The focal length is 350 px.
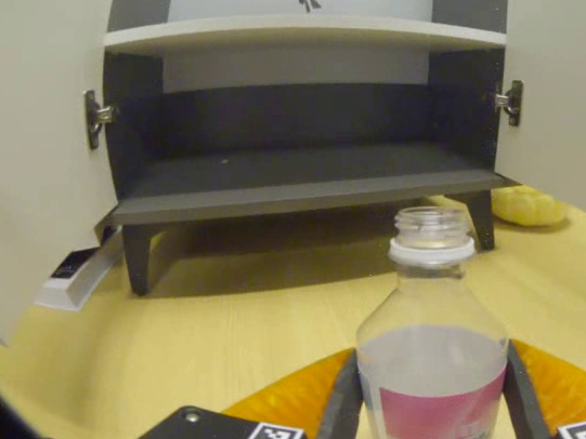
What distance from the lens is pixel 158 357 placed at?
29.5 cm

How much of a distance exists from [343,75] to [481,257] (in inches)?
15.99

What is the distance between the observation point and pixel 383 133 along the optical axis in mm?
594

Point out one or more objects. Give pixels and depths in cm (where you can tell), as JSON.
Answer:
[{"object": "toy", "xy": [528, 207], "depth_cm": 39.4}, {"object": "white box", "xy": [74, 277]}, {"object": "grey cabinet", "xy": [300, 176], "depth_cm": 40.4}]

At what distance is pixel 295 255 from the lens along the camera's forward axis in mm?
443

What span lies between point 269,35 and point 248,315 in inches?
13.23

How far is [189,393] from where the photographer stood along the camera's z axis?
9.99 inches

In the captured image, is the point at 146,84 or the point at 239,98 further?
the point at 239,98

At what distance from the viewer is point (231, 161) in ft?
1.64

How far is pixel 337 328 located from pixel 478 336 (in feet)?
0.72

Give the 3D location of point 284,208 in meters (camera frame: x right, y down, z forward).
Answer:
(-0.009, -0.012, 0.339)

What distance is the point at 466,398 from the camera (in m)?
0.10

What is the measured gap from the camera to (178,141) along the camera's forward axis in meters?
0.58

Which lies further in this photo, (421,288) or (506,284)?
(506,284)

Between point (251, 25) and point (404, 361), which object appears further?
point (251, 25)

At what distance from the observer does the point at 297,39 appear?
0.39 meters

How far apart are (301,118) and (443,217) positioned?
50.2 centimetres

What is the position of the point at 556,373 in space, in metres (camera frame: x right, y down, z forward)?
(0.088, 0.071, 0.090)
